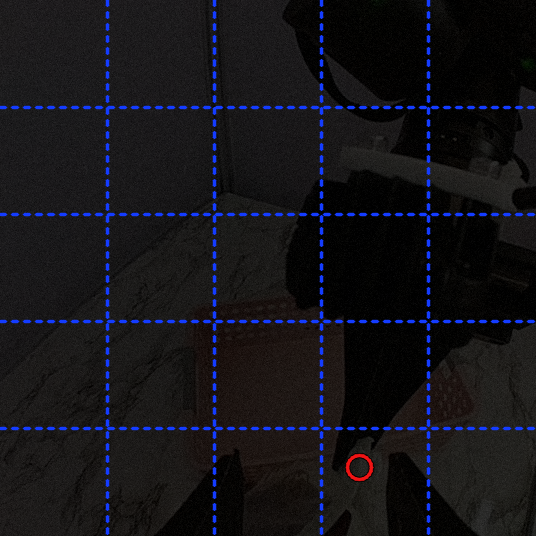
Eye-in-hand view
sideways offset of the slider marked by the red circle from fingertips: right: 0.6 inches
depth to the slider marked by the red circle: 4.8 inches
